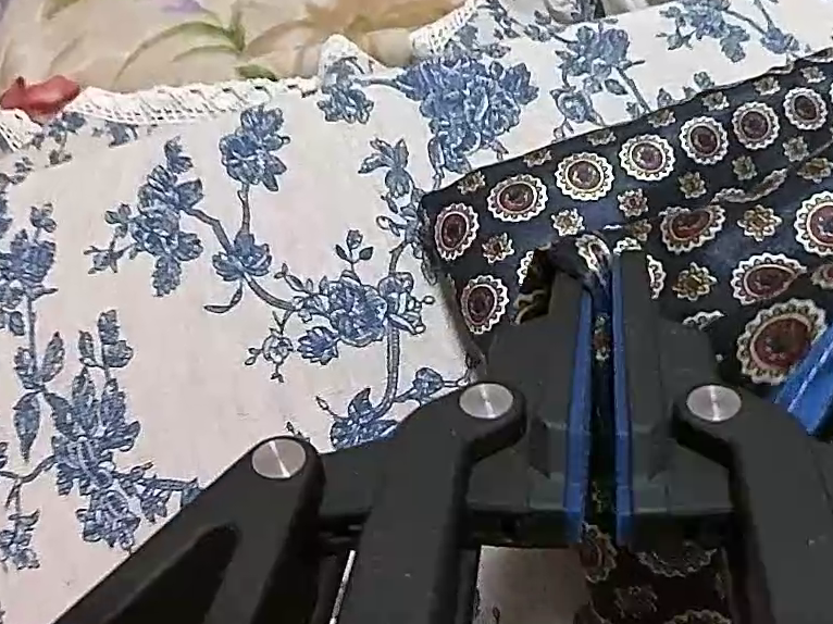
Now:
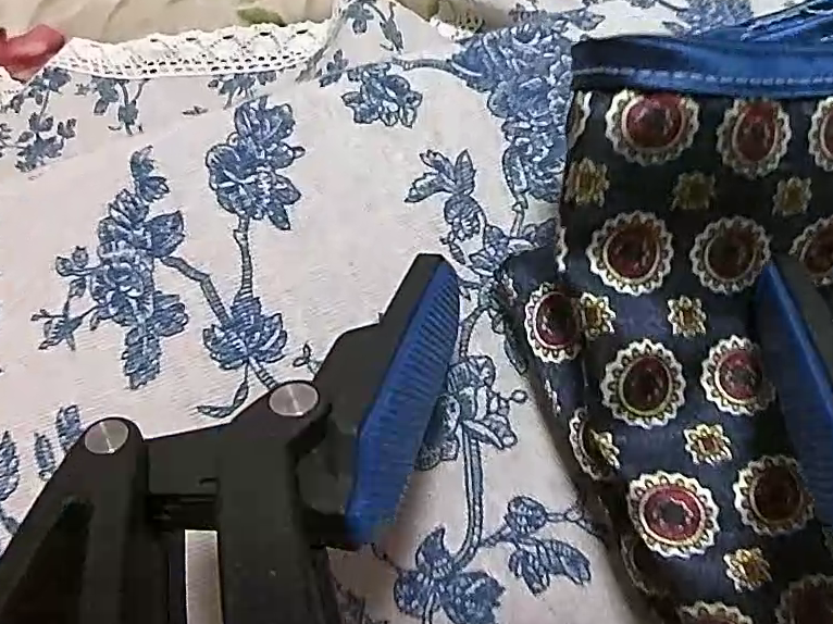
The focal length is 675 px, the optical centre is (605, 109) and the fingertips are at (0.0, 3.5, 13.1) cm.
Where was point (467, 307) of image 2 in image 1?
[397, 240]
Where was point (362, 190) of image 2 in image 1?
[329, 165]
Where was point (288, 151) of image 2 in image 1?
[278, 139]
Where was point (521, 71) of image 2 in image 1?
[445, 86]
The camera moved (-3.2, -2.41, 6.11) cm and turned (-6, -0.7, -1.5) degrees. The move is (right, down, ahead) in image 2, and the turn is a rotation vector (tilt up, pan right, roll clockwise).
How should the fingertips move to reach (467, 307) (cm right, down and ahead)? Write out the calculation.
Match in image 1: (397, 240)
Lens distortion: small
Corrected for the turn = (397, 240) rotated by (6, 0.7, 1.5) degrees = (406, 162)
Disparity in y = 162 - 307 = -145 px
Pixels from centre = 162 - 109 = 53 px
Depth = (focal length × move down - pixels from centre × move ahead) / disparity = (675 × (-2.41) - 53 × 6.11) / (-145) = (-1626.75 - 323.83) / (-145) = -1950.58 / (-145) = 13.5 cm
Right of the camera ≈ -2.9 cm
Down from the camera ≈ 4.1 cm
From the fingertips = (right, down, depth) - fingertips = (-2.9, 4.1, 13.5) - (0.0, 3.5, 13.1) = (-2.9, 0.6, 0.4) cm
Would the fingertips close on that exact spot? maybe
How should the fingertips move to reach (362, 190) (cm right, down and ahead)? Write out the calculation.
Match in image 1: (329, 165)
Lens distortion: significant, but it mostly cancels in the depth
Corrected for the turn = (329, 165) rotated by (6, 0.7, 1.5) degrees = (339, 87)
Disparity in y = 87 - 190 = -103 px
Pixels from centre = 87 - 109 = -22 px
Depth = (focal length × move down - pixels from centre × move ahead) / disparity = (675 × (-2.41) - (-22) × 6.11) / (-103) = (-1626.75 - (-134.42)) / (-103) = -1492.33 / (-103) = 14.5 cm
Right of the camera ≈ -5.5 cm
Down from the camera ≈ 1.9 cm
From the fingertips = (right, down, depth) - fingertips = (-5.5, 1.9, 14.5) - (0.0, 3.5, 13.1) = (-5.5, -1.6, 1.4) cm
Would the fingertips close on that exact spot? no
